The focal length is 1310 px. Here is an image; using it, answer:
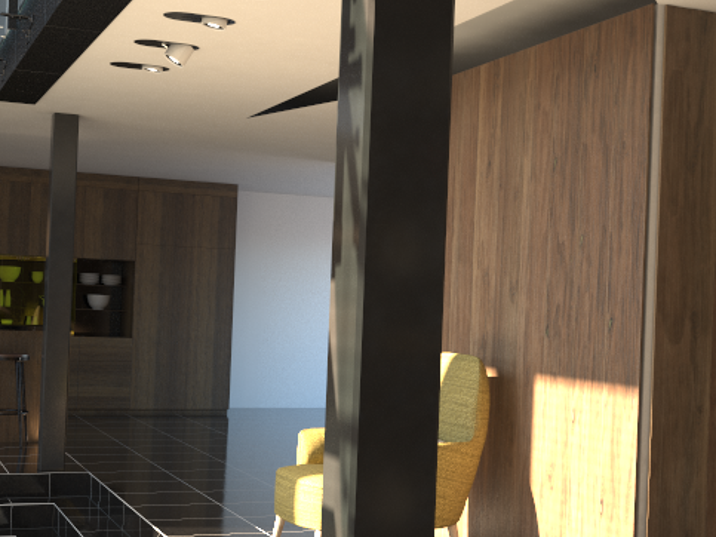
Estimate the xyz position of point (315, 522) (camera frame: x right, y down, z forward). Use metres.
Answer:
(-0.20, 1.21, 6.27)

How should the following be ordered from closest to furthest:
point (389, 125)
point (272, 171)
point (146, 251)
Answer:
point (389, 125)
point (272, 171)
point (146, 251)

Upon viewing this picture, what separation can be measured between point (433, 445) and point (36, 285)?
13.3m

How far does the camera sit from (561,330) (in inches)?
247

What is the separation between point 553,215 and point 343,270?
3940mm

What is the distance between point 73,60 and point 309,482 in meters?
3.02

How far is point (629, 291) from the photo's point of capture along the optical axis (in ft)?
18.7

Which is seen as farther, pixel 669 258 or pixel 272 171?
pixel 272 171

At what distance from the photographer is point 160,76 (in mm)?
8315

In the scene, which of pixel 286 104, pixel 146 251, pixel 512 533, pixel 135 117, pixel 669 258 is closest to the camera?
pixel 669 258

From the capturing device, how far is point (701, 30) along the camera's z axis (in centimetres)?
570

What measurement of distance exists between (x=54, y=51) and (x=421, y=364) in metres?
5.51

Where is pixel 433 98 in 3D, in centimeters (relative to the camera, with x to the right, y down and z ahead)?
(15, -33, 256)

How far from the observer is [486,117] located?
7.20 m

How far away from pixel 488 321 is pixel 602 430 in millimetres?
1345

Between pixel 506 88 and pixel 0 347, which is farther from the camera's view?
pixel 0 347

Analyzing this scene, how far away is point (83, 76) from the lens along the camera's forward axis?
27.8 ft

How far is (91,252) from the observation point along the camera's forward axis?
49.7ft

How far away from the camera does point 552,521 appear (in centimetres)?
627

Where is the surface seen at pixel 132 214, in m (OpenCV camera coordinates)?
(-2.53, -0.61, 15.32)

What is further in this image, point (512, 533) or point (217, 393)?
point (217, 393)

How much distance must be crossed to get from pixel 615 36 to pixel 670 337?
1.40m

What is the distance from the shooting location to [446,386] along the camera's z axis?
6812mm
